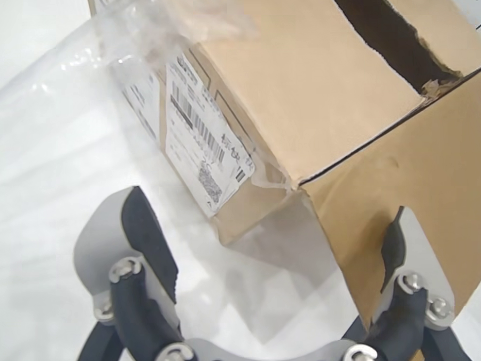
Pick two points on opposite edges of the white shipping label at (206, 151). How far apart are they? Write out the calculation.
Physical span ≈ 7.9 cm
Opposite edges: (166, 89), (233, 194)
Apparent span = sqrt((233 - 166)^2 + (194 - 89)^2) = 125 px
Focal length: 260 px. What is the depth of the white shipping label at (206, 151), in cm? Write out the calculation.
Depth = focal length * physical span / apparent span = 260 * 7.9 / 125 = 16.4 cm
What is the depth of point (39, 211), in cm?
19.9
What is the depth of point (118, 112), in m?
0.249
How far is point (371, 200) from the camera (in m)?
0.119
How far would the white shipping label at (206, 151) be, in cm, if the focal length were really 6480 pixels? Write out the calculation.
Depth = focal length * physical span / apparent span = 6480 * 7.9 / 125 = 409.5 cm
